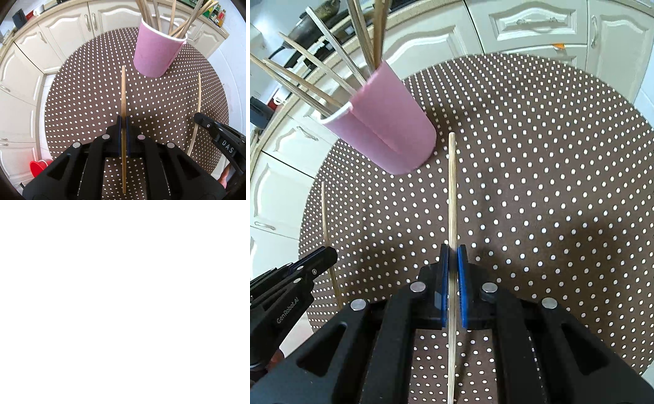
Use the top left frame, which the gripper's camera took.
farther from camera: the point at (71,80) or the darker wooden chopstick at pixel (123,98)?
The point at (71,80).
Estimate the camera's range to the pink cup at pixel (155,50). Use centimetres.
12.9cm.
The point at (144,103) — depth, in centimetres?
17.9cm.
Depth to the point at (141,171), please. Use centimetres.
13.4cm.
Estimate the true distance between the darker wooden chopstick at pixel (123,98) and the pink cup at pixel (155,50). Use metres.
0.088m.
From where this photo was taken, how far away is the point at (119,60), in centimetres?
21.0cm.
